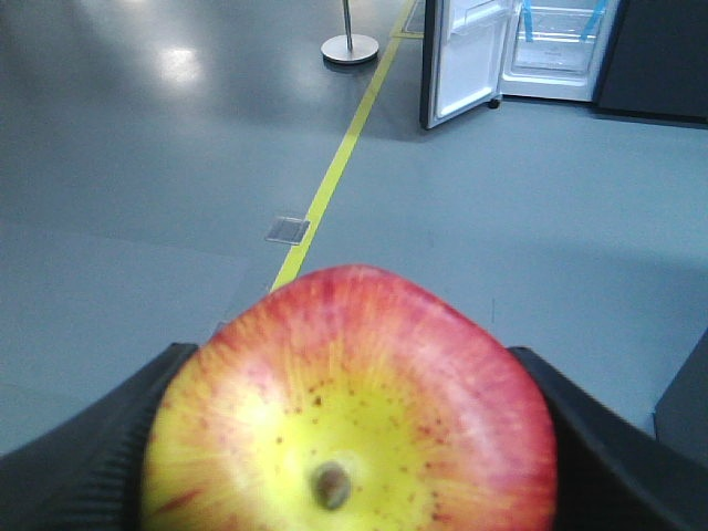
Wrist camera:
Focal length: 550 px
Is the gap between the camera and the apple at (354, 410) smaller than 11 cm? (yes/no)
Yes.
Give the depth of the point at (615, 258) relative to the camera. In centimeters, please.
That's 159.5 cm.
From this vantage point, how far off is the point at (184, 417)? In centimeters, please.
8.9 cm from the camera.
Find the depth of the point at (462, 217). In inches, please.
Estimated at 69.2 in.
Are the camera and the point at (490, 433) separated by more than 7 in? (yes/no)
No.
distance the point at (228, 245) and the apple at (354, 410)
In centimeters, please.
Somewhere around 168.5 cm.
